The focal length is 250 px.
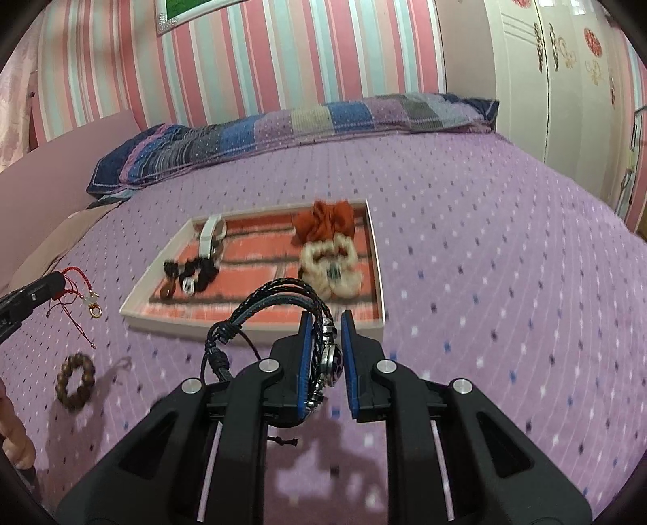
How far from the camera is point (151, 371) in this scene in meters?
0.215

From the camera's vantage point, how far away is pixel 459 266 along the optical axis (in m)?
0.285

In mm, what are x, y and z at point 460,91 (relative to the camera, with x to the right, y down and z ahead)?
(828, -1026, 1077)

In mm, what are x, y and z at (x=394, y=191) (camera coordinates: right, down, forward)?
(142, -142, 475)

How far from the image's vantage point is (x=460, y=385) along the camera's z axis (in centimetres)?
6.2

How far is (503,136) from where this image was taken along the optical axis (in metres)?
0.834

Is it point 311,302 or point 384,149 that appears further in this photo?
point 384,149

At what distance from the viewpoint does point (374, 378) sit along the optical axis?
7.2 cm

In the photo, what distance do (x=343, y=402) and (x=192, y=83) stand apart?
1.938m

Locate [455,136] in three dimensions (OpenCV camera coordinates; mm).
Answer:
(551, -522, 841)

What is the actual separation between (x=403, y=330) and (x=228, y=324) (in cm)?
17.5

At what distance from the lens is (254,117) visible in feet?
3.651

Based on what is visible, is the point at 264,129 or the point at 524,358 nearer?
the point at 524,358

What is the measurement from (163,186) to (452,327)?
3.658ft

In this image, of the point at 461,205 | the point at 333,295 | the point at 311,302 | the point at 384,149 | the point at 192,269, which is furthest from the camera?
the point at 384,149

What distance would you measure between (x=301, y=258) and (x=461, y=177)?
1.448 feet

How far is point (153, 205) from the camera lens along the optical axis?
0.690m

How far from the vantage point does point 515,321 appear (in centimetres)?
20.2

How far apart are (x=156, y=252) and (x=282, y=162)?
0.507 metres

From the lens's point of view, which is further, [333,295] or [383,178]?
[383,178]

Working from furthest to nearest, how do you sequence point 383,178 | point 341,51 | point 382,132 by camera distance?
point 341,51 → point 382,132 → point 383,178

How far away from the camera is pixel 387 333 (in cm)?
23.4

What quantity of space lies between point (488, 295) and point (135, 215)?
0.918m
